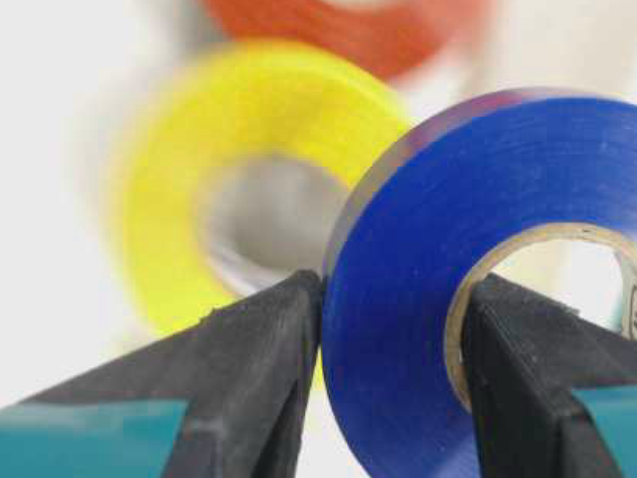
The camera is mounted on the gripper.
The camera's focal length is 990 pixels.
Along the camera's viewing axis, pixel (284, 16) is 8.7in out.
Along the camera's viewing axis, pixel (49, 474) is 3.0in out.
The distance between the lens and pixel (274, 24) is 8.7in.
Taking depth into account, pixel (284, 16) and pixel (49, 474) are 6.2in apart.
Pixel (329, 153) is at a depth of 8.6in.
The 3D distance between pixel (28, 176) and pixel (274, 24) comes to 2.7in.
